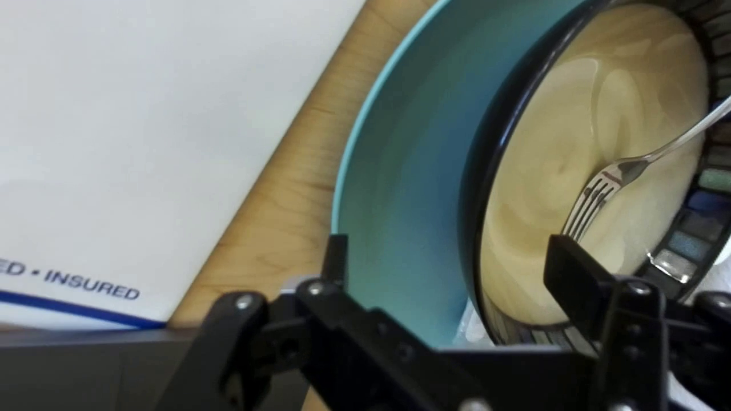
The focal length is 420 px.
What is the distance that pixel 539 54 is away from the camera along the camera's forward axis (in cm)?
15.9

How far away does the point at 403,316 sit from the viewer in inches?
10.54

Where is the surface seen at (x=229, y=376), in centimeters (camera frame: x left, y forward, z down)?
(2.9, 8.6, 3.5)

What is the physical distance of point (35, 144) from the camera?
0.152 meters

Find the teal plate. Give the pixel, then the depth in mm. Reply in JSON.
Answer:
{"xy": [394, 189], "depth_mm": 222}

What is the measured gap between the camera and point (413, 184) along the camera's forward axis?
225mm

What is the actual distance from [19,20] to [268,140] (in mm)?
89

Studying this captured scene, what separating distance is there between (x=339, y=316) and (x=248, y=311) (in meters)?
0.024

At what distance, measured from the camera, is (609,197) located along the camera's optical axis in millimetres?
262

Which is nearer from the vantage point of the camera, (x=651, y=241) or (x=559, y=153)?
(x=559, y=153)

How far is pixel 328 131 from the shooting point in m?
0.196

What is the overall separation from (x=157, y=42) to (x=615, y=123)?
0.782 ft

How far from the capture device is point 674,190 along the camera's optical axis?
268 millimetres

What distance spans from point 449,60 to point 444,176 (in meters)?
0.061

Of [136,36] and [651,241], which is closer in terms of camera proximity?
[136,36]

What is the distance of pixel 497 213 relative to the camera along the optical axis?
0.238m

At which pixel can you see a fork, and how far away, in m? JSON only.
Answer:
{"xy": [634, 162], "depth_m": 0.252}

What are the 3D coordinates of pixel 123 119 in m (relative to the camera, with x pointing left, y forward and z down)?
(0.093, 0.159, -0.033)

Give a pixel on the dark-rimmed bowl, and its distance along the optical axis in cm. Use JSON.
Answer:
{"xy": [577, 189], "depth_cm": 25.4}

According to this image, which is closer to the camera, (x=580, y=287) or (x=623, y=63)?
(x=580, y=287)
